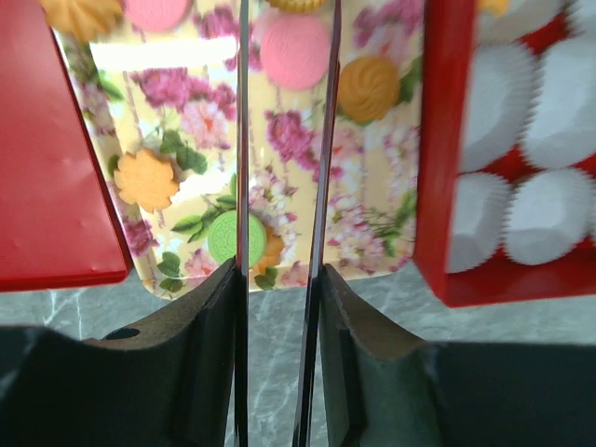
One statement says the orange cookie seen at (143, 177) is right of the image centre; another says it is left. Which should be rejected, the first or the second? Answer in JSON.

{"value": "the first"}

If you cut the photo in half but wanted to keep the red lid, which half would you throw away, right or left? Answer in JSON.

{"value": "right"}

